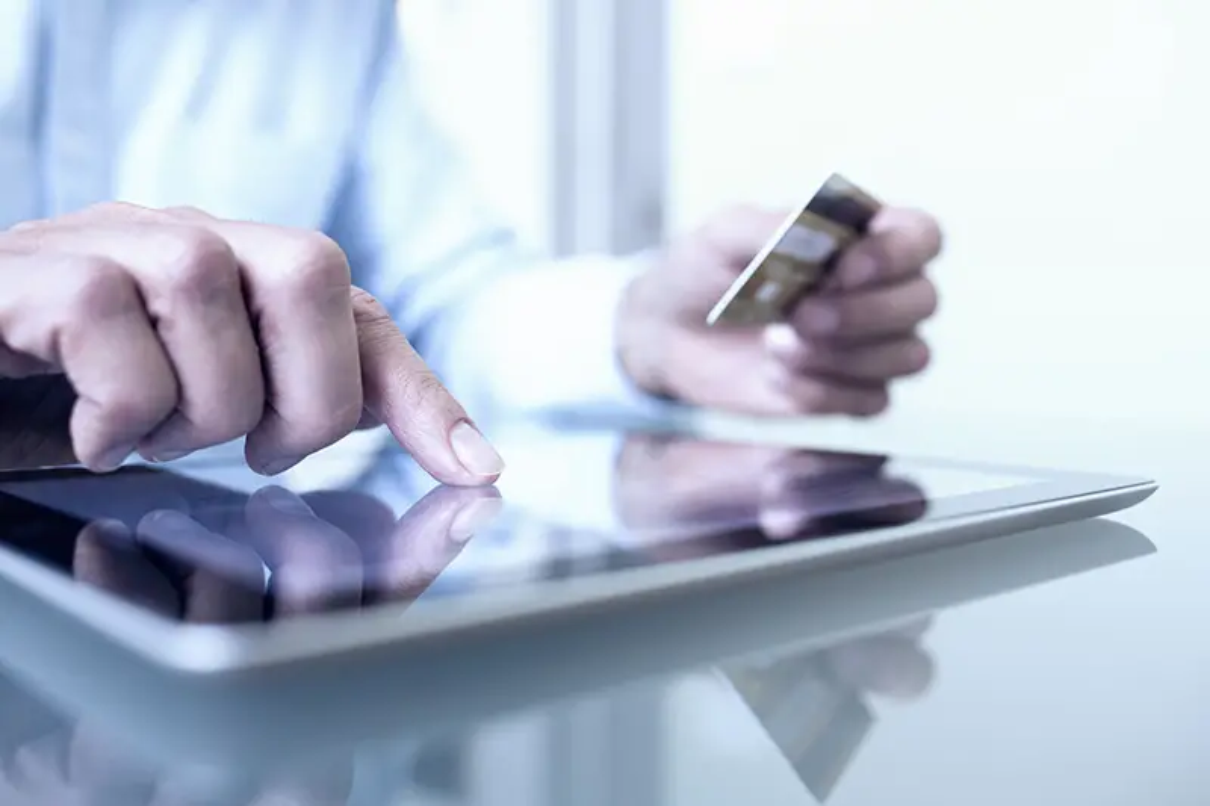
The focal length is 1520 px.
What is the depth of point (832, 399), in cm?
63.7
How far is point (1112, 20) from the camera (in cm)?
74.0
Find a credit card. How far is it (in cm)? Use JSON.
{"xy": [797, 256], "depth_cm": 51.9}
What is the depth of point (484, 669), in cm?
26.5
